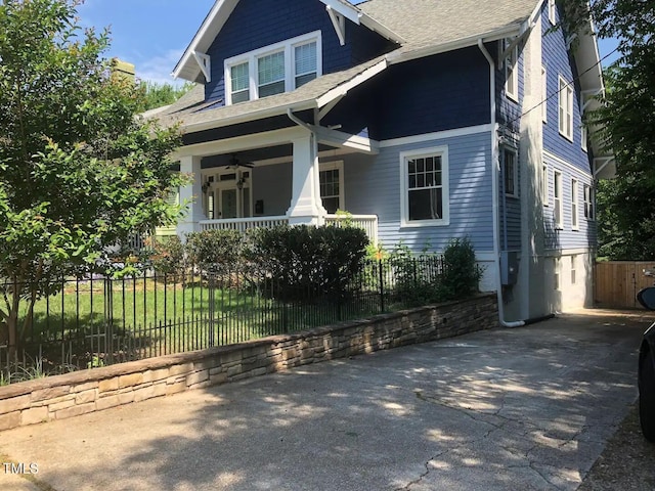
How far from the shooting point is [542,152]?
15.2 m

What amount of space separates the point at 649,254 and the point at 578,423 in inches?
923

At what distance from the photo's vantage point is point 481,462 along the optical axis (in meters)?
4.10

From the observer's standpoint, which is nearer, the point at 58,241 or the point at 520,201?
the point at 58,241

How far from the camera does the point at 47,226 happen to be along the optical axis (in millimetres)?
5066

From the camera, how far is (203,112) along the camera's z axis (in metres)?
14.5

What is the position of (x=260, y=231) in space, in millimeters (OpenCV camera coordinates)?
(-1409, -290, 11195)

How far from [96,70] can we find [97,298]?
4413mm

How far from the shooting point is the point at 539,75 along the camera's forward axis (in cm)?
1487

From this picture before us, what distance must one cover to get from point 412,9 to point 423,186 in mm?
6229

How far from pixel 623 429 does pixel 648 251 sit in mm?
21301

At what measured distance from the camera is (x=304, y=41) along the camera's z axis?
14195 mm

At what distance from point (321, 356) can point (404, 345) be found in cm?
232

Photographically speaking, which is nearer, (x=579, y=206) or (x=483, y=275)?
(x=483, y=275)

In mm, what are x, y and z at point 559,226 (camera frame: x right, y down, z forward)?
(7349, -600, 16891)

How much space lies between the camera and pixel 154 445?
171 inches

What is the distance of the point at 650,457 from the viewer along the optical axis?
4289 millimetres

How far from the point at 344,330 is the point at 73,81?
16.2 feet

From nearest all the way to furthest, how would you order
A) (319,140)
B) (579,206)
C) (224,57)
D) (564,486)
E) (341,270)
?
(564,486)
(341,270)
(319,140)
(224,57)
(579,206)

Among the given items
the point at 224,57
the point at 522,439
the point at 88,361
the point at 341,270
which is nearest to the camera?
the point at 522,439

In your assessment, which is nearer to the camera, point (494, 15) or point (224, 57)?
point (494, 15)

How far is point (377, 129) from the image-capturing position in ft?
45.6

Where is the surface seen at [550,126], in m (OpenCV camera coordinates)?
(6.71, -3.59, 16.06)
